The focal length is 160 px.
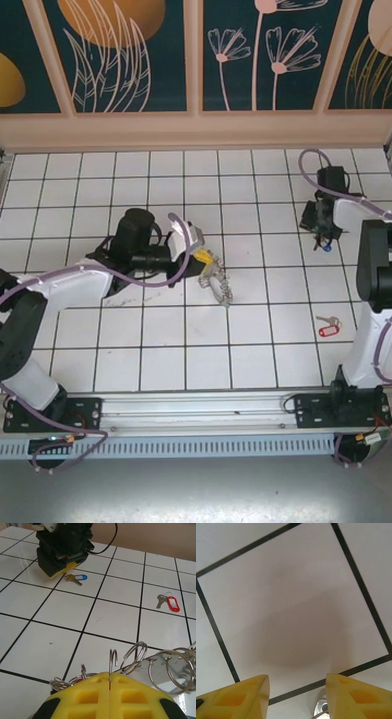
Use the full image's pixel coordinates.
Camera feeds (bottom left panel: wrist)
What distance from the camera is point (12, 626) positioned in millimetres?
295

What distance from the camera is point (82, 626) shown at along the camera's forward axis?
0.997ft

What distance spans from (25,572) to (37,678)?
0.932 feet

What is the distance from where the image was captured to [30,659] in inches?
9.98

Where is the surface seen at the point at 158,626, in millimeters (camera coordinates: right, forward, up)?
(122, 316, -10)

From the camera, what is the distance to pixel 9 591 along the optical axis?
1.176 ft

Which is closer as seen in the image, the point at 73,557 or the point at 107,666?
the point at 107,666

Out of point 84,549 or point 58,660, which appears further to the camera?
point 84,549

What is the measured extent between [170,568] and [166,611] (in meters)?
0.209

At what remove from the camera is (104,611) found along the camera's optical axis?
0.335m

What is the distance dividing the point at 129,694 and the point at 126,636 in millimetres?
225

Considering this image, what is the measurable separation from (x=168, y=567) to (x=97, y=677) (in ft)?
1.617

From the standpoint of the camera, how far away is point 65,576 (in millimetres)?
405

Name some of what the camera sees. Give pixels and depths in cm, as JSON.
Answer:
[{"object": "blue-tagged key", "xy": [76, 578], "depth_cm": 40.7}, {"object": "red-tagged key", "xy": [168, 602], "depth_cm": 36.6}, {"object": "white tiled table", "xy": [18, 641], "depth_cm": 27.4}]

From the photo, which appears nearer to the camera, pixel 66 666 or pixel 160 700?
pixel 160 700

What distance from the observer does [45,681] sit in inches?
9.10

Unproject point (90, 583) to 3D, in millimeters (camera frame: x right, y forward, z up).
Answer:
(-18, 396, 90)

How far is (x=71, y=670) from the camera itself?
24.4 cm
